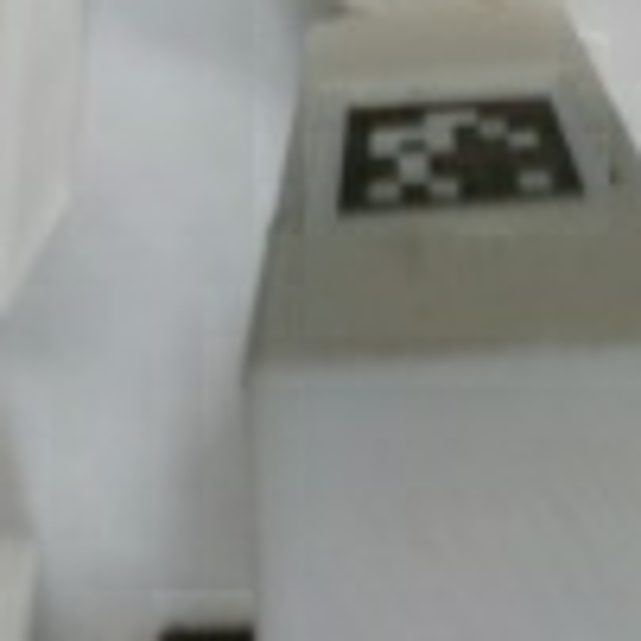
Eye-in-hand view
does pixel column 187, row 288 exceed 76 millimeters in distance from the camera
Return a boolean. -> true
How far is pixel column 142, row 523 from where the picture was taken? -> about 164 millimeters
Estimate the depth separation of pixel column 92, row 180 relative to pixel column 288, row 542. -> about 90 millimeters
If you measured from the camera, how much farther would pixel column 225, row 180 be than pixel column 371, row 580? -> about 88 millimeters
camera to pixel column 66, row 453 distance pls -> about 162 millimeters
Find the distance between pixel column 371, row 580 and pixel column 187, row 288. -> about 96 millimeters
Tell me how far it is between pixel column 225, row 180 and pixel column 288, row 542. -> about 91 millimeters
